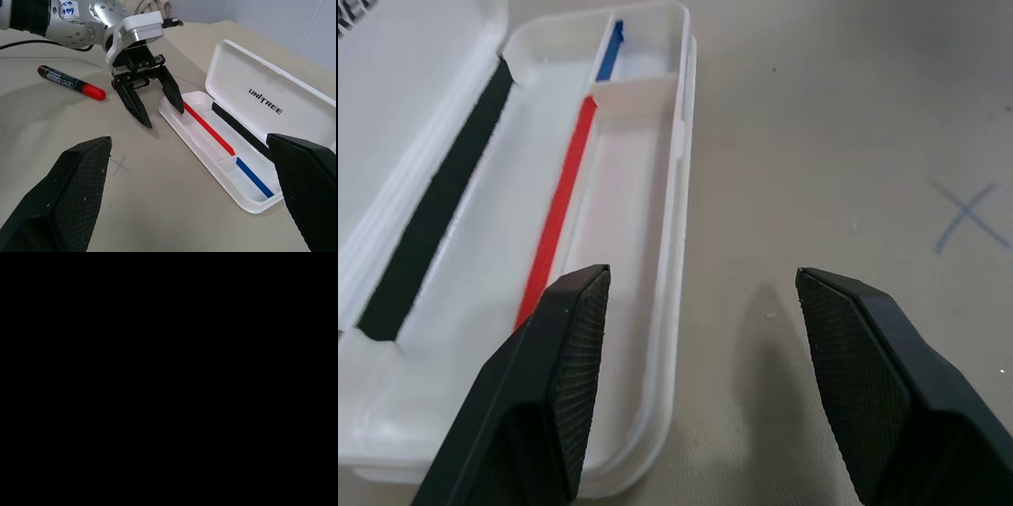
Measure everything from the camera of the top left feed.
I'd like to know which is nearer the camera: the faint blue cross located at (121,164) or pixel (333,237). pixel (333,237)
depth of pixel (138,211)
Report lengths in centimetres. 20.9 centimetres
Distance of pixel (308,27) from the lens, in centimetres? 65.8 centimetres
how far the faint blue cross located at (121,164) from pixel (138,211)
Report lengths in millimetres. 62 millimetres
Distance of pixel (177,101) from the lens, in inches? 12.4 inches
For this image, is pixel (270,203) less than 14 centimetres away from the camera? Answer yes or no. no
